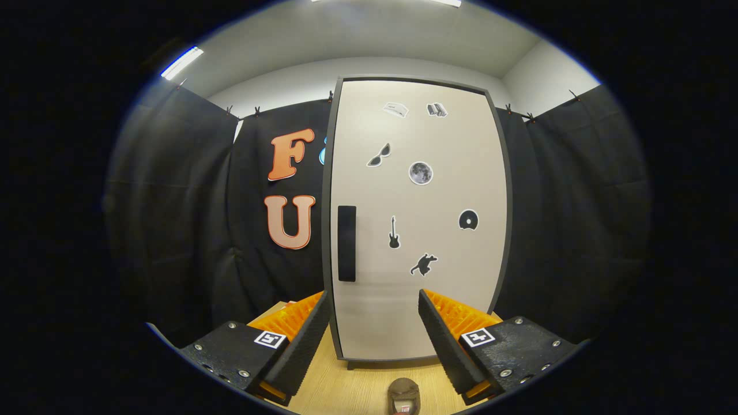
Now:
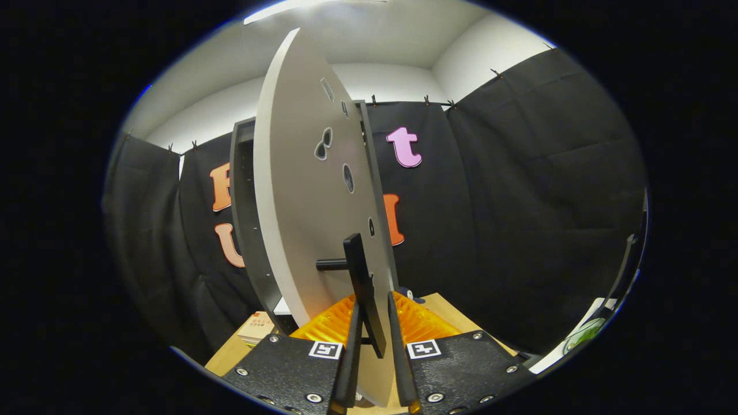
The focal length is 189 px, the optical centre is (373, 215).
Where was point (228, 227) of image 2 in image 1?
[282, 200]
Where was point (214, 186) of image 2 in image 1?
[274, 154]
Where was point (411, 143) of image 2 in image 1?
hidden
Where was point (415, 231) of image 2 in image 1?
hidden
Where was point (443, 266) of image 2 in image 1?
hidden
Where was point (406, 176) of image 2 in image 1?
hidden
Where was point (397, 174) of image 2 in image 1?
hidden
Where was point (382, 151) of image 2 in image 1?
hidden
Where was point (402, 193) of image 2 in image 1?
hidden
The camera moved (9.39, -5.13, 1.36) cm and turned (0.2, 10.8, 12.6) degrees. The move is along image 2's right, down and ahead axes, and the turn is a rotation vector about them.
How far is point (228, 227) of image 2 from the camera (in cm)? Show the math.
Same point in image 1: (282, 200)
Lens distortion: too large to triangulate
Depth ≈ 73.8 cm
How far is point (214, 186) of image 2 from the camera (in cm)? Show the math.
Same point in image 1: (274, 154)
Lens distortion: too large to triangulate
Depth ≈ 72.6 cm
